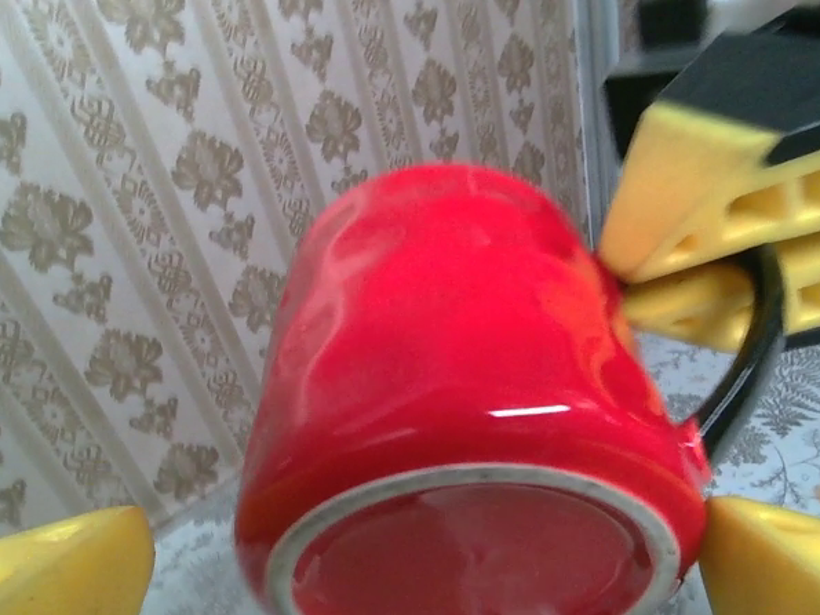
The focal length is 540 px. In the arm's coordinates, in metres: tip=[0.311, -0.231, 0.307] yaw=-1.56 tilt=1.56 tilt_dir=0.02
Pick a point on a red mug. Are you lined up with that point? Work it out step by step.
Red mug: at (474, 483)
Going straight down, the gripper lands at: (417, 528)
Offset right in the image: about 0.013 m
Offset up in the image: about -0.010 m (as if seen from straight overhead; perspective puts the point's pixel above the landing spot)
Image right, in the arm's axes = (cos(yaw), sin(yaw)) = (cos(-1.56), sin(-1.56)) = (0.011, -1.000)
Image up, in the arm's axes = (-sin(yaw), cos(yaw)) = (1.000, 0.011)
Move = offset right * image right + offset up * image up = 0.013 * (0.011, -1.000) + (-0.010) * (1.000, 0.011) = (-0.010, -0.013) m
New position = tip + move = (0.311, -0.231) + (-0.010, -0.013) = (0.301, -0.244) m
Distance to move = sqrt((-0.010)^2 + (-0.013)^2) = 0.016 m
Lined up (within 0.02 m)? 0.016 < 0.02, so yes
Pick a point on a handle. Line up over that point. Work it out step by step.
Handle: at (728, 407)
Going straight down, the gripper lands at: (417, 528)
Offset right in the image: about 0.060 m
Offset up in the image: about 0.014 m
Image right, in the arm's axes = (cos(yaw), sin(yaw)) = (cos(-1.56), sin(-1.56)) = (0.011, -1.000)
Image up, in the arm's axes = (-sin(yaw), cos(yaw)) = (1.000, 0.011)
Move = offset right * image right + offset up * image up = 0.060 * (0.011, -1.000) + 0.014 * (1.000, 0.011) = (0.015, -0.060) m
New position = tip + move = (0.311, -0.231) + (0.015, -0.060) = (0.326, -0.291) m
Distance to move = sqrt(0.015^2 + (-0.060)^2) = 0.062 m
Lined up before the move (within 0.02 m)? 0.062 >= 0.02, so no
